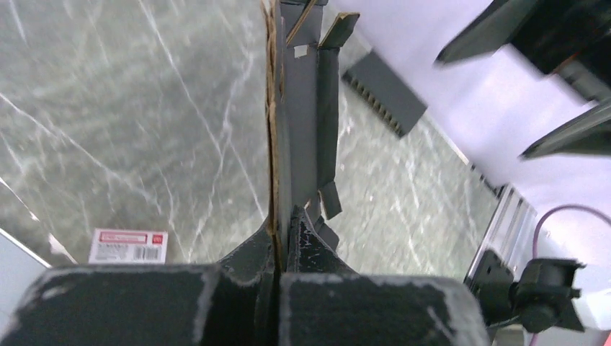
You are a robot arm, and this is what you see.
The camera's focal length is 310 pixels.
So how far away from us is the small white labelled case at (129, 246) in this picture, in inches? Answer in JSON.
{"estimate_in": 12.5}
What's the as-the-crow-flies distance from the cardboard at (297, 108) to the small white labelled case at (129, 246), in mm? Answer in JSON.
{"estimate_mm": 241}
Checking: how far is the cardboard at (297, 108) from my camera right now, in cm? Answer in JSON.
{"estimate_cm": 19.8}
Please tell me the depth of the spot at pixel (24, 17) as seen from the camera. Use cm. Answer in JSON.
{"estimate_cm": 36.8}
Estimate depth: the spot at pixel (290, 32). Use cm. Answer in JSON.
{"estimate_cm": 17.8}
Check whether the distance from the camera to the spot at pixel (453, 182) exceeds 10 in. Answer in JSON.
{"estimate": true}
